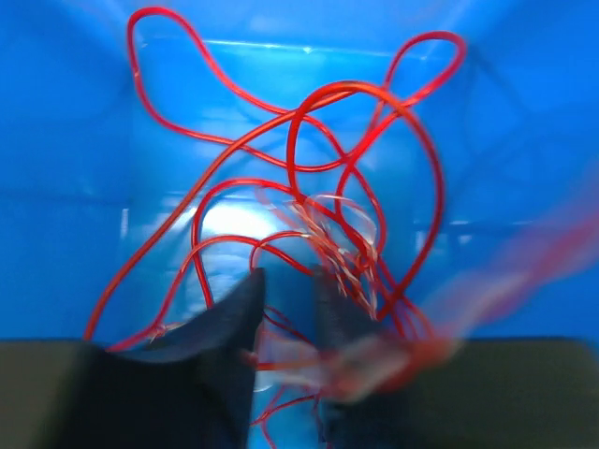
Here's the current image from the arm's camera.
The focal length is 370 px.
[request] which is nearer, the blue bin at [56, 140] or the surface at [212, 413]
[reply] surface at [212, 413]
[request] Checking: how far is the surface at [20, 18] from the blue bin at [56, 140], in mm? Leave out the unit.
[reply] 33
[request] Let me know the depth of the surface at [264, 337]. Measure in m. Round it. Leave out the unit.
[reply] 0.16
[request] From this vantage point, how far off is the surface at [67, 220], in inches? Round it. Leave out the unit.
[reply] 5
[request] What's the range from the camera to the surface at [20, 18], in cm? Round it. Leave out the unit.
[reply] 10
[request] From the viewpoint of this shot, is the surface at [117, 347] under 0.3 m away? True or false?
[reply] true
